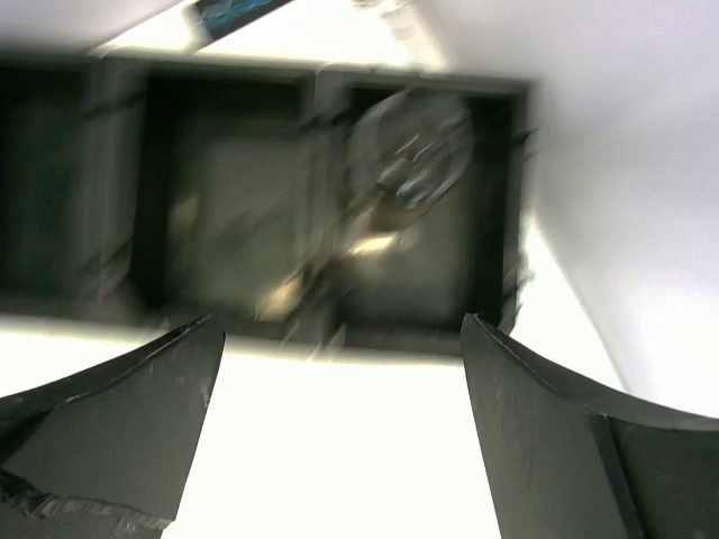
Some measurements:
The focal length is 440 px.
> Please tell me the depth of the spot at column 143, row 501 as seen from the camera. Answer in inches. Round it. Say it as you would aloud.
Four inches.
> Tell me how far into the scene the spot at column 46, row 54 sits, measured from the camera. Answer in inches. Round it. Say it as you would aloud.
Eleven inches.
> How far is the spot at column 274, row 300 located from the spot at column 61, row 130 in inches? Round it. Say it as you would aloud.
Eight inches.
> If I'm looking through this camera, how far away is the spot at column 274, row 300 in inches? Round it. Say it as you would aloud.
Thirteen inches.
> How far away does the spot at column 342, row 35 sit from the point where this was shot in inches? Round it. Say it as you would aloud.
Thirteen inches.
